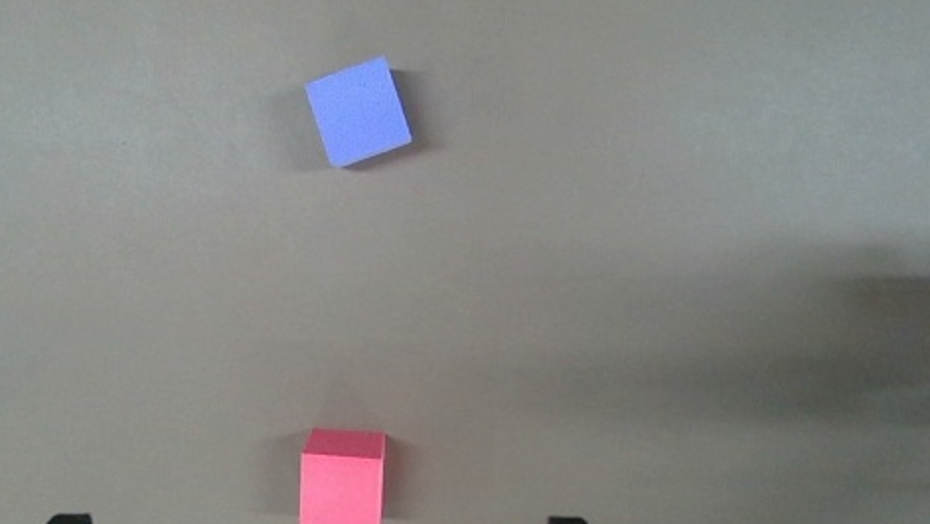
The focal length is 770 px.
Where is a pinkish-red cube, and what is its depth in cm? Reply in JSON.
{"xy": [342, 487], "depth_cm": 57.5}
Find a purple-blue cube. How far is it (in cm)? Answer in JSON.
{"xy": [358, 111], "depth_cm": 53.9}
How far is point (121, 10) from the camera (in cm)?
59.5
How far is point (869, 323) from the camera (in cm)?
59.5
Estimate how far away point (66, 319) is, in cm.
62.8
